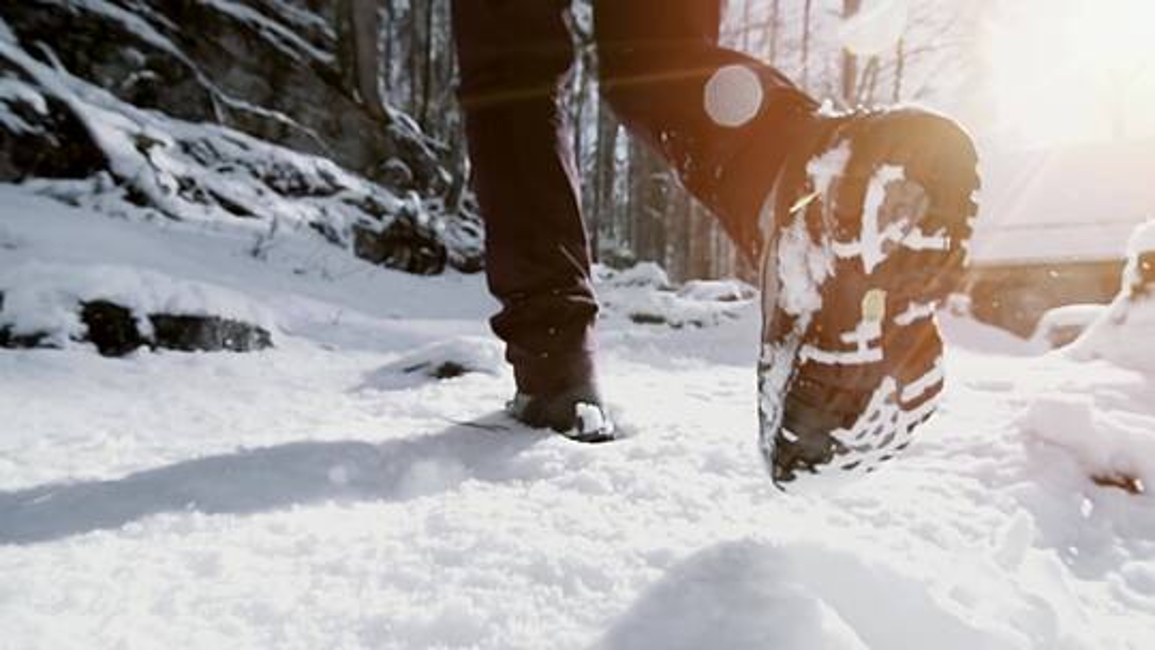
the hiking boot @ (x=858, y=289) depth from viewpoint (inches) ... 31
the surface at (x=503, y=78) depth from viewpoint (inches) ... 38
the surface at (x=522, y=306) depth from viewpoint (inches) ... 38
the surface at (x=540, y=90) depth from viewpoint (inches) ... 38
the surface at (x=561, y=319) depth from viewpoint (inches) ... 38
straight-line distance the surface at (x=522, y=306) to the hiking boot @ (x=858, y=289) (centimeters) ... 31
